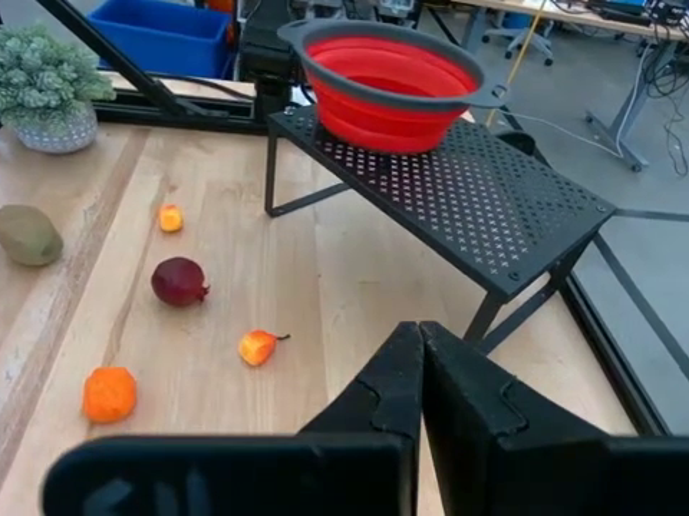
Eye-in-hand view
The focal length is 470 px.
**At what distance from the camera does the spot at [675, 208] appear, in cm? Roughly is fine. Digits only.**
253

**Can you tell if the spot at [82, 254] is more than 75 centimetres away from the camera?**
No.

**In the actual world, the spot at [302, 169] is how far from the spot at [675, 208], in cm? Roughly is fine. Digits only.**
270

